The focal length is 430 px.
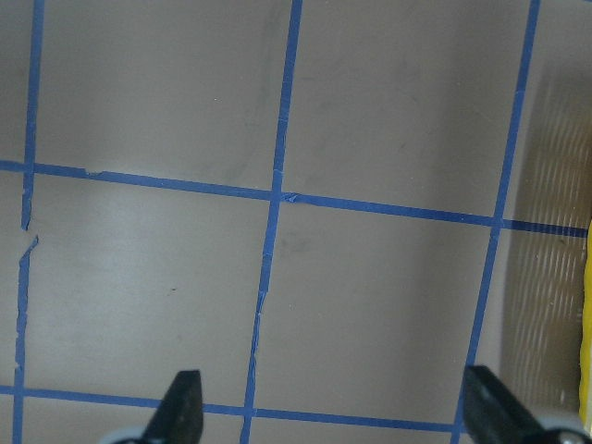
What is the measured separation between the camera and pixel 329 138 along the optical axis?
0.435m

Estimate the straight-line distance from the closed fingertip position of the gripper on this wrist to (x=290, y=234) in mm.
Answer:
291

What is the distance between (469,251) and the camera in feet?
1.508

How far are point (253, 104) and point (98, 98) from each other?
0.496 feet

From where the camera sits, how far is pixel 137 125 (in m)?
0.423

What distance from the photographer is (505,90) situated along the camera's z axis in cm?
43.8

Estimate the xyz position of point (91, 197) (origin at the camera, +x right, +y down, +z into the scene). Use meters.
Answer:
(-0.212, -0.022, 0.429)

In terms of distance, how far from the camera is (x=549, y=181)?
454 mm

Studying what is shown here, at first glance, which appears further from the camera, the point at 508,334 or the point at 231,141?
the point at 508,334

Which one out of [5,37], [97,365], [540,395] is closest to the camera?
[5,37]

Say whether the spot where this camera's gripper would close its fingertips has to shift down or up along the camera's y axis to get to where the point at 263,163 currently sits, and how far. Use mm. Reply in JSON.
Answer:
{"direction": "up", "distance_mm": 117}

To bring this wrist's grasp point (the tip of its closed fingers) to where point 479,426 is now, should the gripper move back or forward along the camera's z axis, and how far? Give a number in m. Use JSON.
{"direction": "back", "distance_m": 0.027}

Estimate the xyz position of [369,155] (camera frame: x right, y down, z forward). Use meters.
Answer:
(0.070, -0.065, 0.440)

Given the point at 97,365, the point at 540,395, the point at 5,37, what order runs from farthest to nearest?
the point at 540,395 > the point at 97,365 > the point at 5,37

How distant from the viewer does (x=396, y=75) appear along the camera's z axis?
430mm

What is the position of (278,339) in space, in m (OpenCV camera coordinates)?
(-0.025, 0.129, 0.461)

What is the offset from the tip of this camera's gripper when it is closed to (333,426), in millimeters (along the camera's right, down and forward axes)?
(25, 173, 320)

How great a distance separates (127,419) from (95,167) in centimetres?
27.3

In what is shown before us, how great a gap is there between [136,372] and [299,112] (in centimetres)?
32.4

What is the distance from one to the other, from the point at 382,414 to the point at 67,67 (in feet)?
1.606

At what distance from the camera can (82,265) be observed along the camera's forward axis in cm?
43.8

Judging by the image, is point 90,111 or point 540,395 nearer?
point 90,111

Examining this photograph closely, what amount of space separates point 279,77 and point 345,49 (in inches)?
2.78

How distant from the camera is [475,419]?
0.444ft

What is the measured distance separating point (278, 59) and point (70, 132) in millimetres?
217

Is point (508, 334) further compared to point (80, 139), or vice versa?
point (508, 334)

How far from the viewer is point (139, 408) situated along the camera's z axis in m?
0.463
